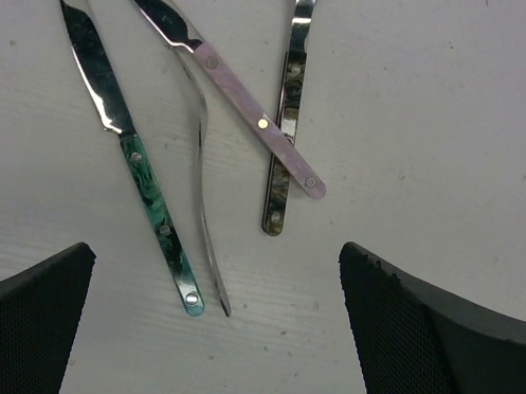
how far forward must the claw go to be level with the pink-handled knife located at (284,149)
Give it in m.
0.110
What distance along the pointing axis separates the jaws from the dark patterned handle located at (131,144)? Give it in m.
0.108
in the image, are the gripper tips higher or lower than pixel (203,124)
lower
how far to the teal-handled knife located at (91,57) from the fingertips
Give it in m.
0.158
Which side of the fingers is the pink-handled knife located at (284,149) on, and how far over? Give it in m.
0.040 right
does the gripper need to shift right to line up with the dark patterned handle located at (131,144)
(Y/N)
N
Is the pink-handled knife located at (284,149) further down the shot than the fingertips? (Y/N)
N
